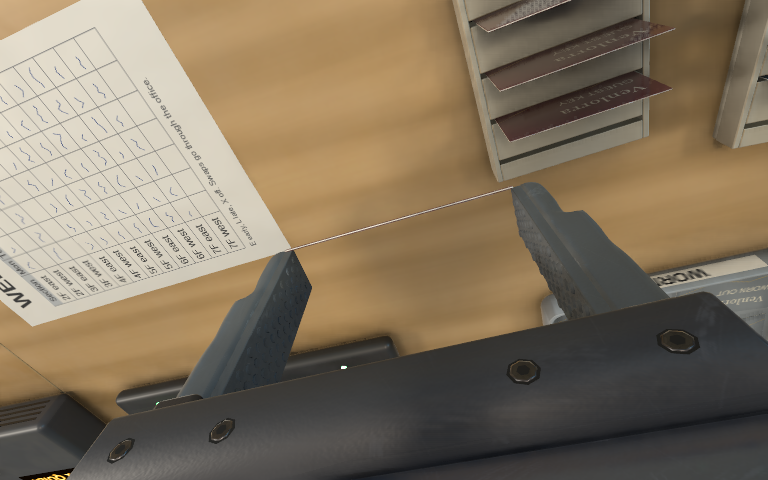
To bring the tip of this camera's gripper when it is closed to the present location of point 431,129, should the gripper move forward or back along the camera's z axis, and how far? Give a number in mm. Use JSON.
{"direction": "forward", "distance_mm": 128}

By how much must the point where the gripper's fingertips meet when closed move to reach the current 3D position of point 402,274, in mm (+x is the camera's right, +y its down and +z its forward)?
(9, 31, 205)

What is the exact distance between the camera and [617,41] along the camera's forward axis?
20.6 centimetres

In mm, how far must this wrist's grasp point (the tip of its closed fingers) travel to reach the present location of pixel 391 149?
152

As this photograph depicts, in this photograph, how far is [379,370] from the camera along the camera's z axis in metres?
0.067

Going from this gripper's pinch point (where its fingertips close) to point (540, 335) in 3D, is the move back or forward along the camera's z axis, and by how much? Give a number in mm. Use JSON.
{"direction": "back", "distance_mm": 93}

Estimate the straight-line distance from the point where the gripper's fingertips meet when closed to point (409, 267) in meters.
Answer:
0.202

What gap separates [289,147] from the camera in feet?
0.960

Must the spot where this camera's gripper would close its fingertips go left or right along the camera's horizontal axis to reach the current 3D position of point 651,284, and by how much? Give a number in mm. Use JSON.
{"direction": "right", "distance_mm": 47}

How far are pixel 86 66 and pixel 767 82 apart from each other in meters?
0.431

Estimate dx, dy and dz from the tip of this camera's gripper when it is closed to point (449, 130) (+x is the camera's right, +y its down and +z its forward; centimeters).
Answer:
(3.9, -7.9, 12.8)

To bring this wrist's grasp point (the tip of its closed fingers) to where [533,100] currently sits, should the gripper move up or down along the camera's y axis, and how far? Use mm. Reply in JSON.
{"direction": "up", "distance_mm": 88}

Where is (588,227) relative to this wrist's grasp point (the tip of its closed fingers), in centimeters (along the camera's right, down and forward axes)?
(4.7, -0.4, -5.1)

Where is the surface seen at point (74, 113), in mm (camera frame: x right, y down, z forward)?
(-218, -89, 280)

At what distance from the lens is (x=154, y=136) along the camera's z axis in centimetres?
28.9

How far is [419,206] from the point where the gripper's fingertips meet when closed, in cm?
16.7

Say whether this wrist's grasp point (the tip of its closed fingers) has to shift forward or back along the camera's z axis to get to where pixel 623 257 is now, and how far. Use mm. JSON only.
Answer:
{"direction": "back", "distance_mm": 65}

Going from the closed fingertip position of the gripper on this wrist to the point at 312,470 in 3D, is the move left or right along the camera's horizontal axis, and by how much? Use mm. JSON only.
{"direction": "left", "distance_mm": 18}

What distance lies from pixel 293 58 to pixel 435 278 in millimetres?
214

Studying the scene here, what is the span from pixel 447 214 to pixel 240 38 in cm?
19.2
